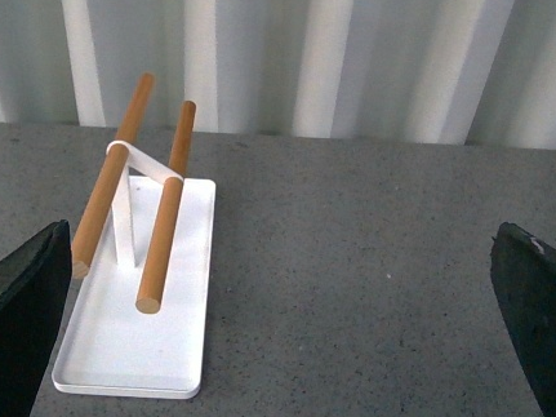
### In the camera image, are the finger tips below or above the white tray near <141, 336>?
above

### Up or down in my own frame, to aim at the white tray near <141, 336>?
down

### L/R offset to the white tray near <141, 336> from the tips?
left: 79 mm

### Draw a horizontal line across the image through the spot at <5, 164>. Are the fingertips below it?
yes

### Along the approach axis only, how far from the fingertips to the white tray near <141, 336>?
199 mm

